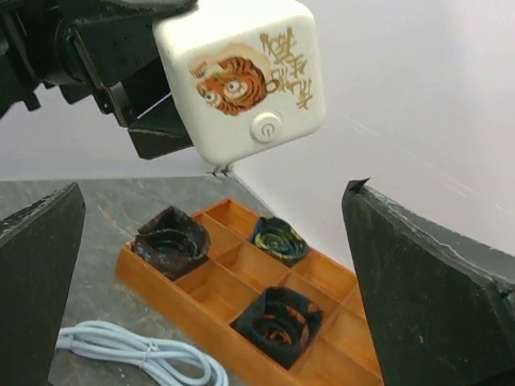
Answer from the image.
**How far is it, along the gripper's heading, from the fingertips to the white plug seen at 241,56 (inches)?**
1.6 inches.

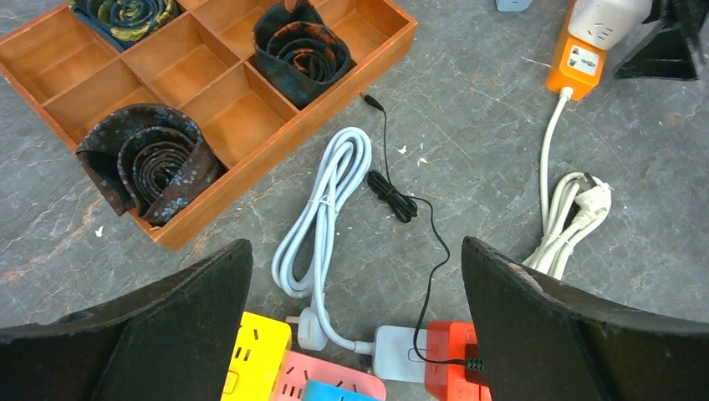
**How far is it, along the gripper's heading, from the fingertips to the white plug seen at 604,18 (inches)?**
12.9 inches.

